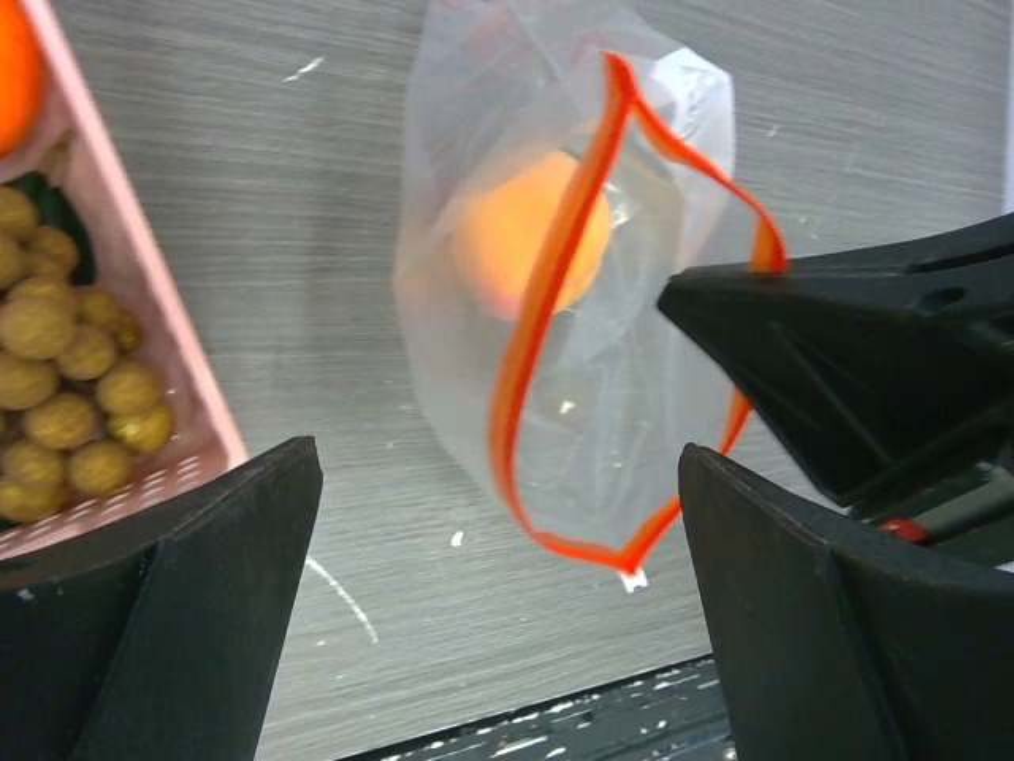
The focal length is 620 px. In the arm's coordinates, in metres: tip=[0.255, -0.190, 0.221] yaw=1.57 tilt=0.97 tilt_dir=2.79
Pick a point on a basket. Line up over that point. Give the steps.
Basket: pixel (206, 447)
Spot straight below the gripper: (325, 415)
Offset right in the picture ≈ -0.059 m
Offset up in the picture ≈ -0.011 m
Picture right, in the arm's axes = (cos(yaw), sin(yaw)) = (cos(1.57), sin(1.57)) = (0.001, 1.000)
Picture up, in the arm's axes = (-sin(yaw), cos(yaw)) = (-1.000, 0.001)
Move = offset right · picture right + offset up · picture up = -0.059 · (0.001, 1.000) + (-0.011) · (-1.000, 0.001) = (0.011, -0.059) m
Target = tip + move = (0.255, -0.190) + (0.011, -0.059) = (0.266, -0.249) m
Length of the move = √(0.011² + (-0.059)²) = 0.060 m
Already lined up (within 0.02 m)? 0.060 ≥ 0.02, so no
